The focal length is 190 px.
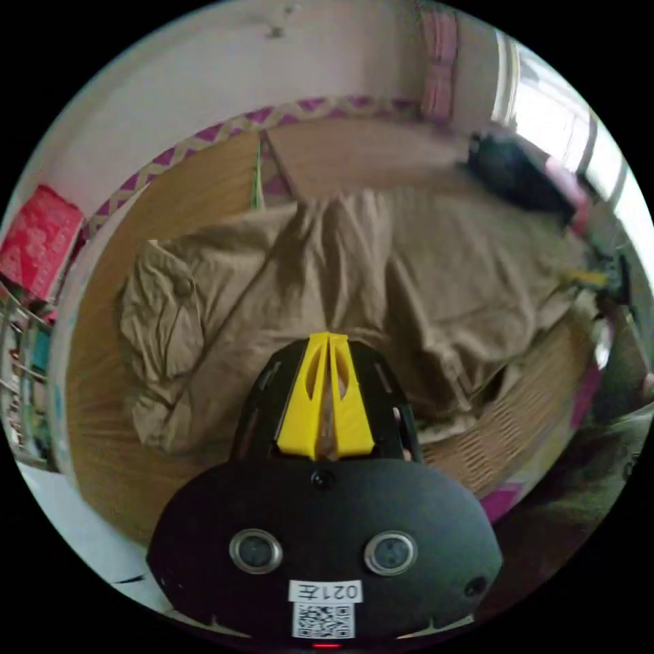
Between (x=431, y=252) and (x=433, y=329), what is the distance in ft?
0.407

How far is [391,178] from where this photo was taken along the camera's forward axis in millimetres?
363

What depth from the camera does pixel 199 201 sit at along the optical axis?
1.279 feet

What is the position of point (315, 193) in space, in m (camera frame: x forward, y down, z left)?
(0.340, -0.292, 0.036)

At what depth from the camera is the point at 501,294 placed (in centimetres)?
21.8

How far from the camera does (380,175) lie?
0.371 metres

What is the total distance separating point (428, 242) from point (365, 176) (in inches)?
10.68

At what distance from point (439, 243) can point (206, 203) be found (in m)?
0.556

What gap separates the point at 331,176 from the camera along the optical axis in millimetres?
372

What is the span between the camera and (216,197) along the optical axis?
0.378 meters

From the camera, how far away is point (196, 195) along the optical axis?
1.363 feet

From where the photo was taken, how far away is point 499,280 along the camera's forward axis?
0.229m

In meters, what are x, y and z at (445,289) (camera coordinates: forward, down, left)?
(0.226, -0.058, -0.152)

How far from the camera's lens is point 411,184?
0.347 meters

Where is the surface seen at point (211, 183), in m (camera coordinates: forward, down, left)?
(0.436, -0.490, 0.396)
